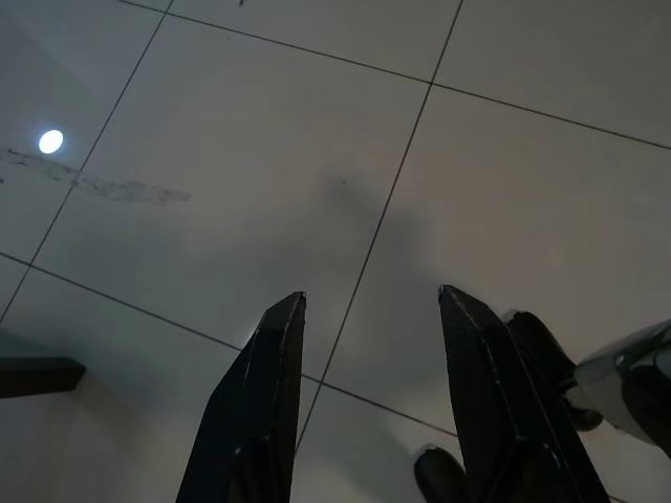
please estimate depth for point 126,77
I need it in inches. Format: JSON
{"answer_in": 34.2}
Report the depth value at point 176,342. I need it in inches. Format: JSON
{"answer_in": 28.2}
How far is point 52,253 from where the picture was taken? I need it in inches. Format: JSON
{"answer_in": 30.5}
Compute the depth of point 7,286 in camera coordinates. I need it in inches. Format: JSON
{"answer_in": 30.1}
